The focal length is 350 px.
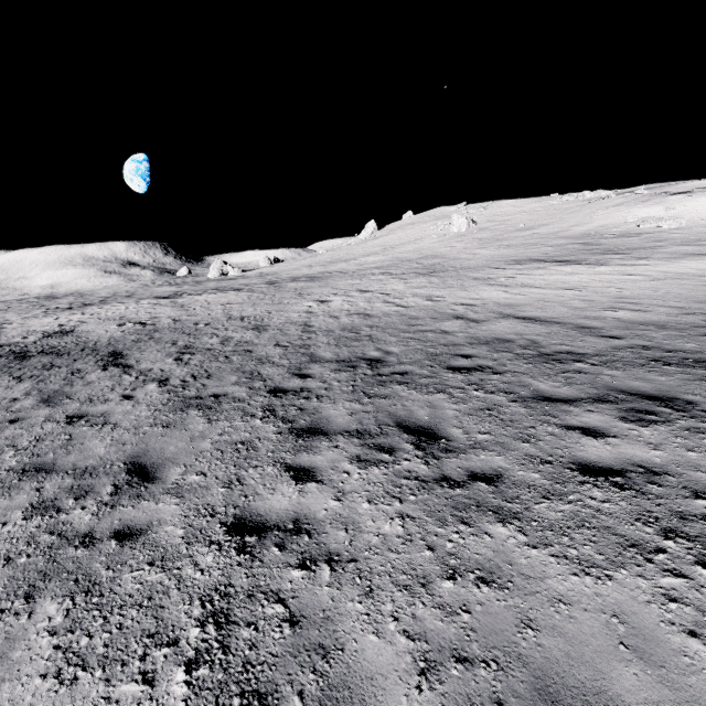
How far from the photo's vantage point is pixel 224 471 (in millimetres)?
4891

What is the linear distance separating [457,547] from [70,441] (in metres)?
6.63

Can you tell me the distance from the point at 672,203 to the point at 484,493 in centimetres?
3928

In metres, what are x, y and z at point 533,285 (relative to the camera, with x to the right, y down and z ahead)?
(9.09, -3.42, 17.80)

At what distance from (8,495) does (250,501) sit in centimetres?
348

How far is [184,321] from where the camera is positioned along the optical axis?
1878 centimetres

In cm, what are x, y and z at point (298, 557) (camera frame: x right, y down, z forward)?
(-52, 195, 336)

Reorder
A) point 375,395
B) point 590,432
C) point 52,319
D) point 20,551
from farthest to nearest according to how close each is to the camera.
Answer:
point 52,319
point 375,395
point 590,432
point 20,551

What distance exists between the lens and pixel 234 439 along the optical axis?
18.9ft

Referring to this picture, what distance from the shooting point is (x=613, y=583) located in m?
2.85

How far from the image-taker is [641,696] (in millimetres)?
2139

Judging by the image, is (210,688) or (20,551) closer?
(210,688)

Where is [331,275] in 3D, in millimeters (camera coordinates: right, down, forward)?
(-2108, -7621, 34594)

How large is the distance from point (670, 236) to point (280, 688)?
33.8 meters

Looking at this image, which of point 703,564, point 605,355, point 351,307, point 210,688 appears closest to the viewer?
point 210,688

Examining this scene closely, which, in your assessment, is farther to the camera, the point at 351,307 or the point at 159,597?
the point at 351,307

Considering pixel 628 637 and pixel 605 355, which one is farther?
pixel 605 355

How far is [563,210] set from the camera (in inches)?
1688

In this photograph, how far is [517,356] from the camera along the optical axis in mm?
8633

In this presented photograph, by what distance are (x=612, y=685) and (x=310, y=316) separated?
606 inches

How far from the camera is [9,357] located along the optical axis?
1402 cm

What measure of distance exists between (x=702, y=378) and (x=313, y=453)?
7.22m

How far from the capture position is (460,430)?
543cm
